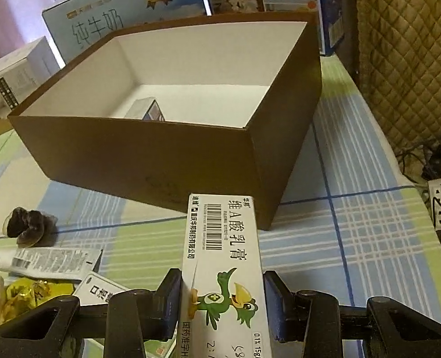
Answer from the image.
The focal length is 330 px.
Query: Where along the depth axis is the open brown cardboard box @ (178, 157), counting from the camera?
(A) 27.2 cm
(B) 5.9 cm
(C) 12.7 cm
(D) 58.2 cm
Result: A
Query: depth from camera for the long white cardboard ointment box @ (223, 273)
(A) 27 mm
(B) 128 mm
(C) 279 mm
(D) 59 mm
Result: B
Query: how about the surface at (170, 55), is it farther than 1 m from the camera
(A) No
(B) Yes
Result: A
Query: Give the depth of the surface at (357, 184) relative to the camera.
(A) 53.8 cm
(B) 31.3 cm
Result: B
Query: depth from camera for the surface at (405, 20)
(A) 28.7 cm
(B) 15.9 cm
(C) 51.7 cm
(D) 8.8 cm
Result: C
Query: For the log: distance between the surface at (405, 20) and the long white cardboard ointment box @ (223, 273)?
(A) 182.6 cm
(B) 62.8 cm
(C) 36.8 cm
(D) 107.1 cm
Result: B
